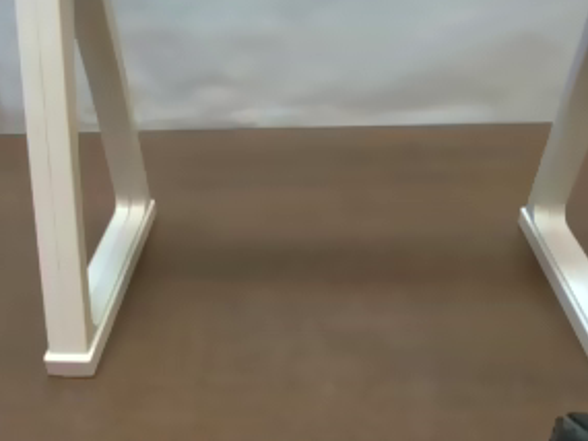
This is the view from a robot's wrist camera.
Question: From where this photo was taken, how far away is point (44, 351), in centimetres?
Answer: 36.3 centimetres

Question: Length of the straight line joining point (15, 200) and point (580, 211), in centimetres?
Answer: 41.9 centimetres

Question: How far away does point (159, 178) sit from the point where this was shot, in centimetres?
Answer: 53.7 centimetres

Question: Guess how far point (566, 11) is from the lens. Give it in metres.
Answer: 0.592 metres

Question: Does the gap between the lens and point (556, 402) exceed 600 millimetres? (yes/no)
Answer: no

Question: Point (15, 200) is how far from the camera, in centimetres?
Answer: 50.2 centimetres

